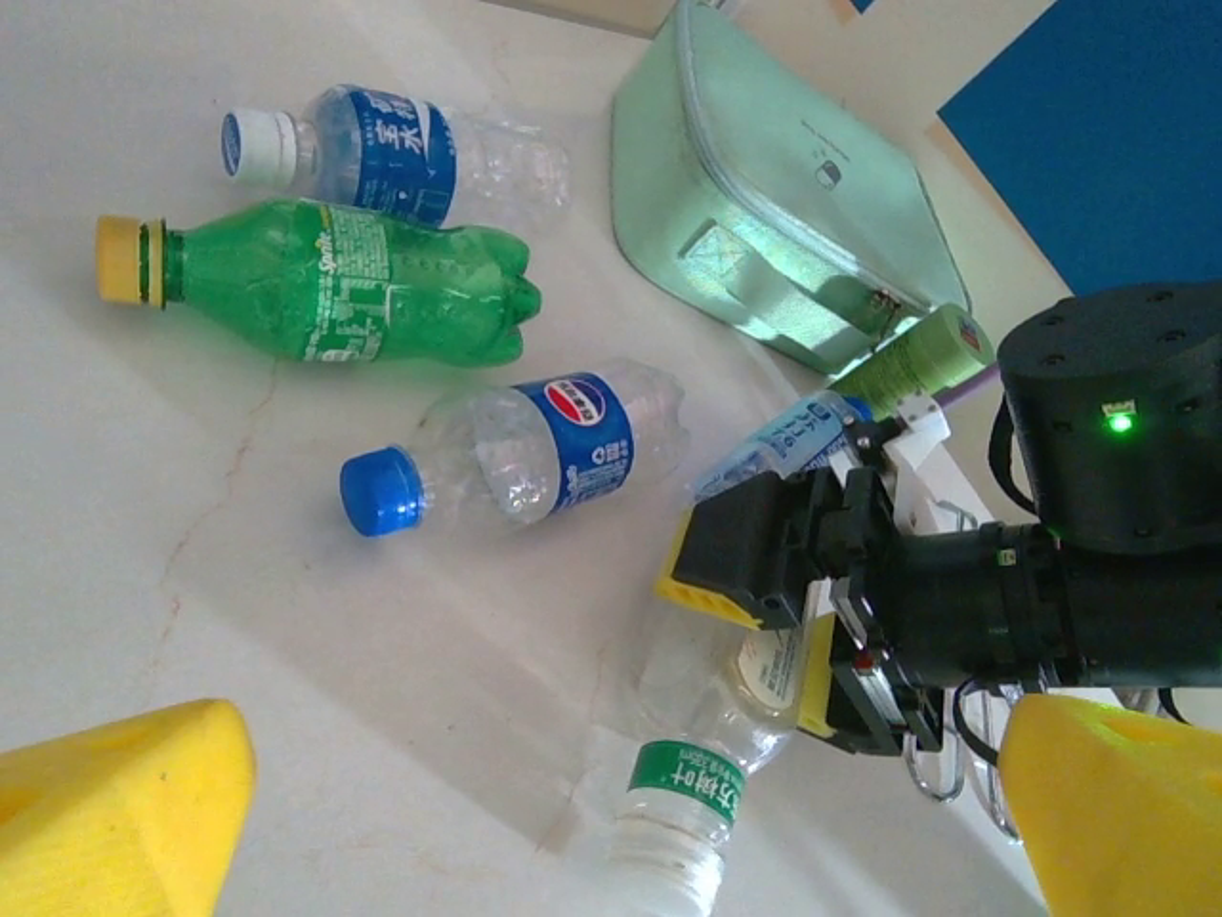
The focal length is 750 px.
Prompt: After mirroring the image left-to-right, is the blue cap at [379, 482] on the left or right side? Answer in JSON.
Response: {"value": "right"}

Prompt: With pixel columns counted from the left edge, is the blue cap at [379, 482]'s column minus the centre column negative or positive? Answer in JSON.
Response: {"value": "negative"}

